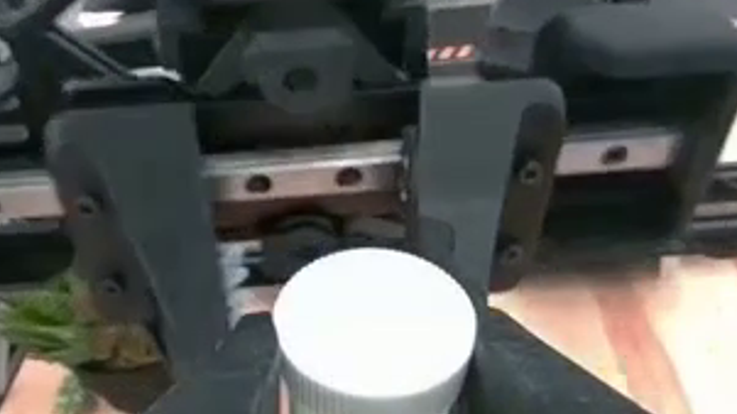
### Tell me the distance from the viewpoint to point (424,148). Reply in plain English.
152 millimeters or so.

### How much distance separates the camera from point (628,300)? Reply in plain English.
Approximately 494 millimeters.

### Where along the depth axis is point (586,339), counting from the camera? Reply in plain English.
The camera is 470 millimeters from point (586,339).

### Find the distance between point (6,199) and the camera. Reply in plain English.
About 166 millimeters.

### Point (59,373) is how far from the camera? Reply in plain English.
Estimated at 483 millimeters.

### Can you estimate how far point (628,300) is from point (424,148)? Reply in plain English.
378 millimeters

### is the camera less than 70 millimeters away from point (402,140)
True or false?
False

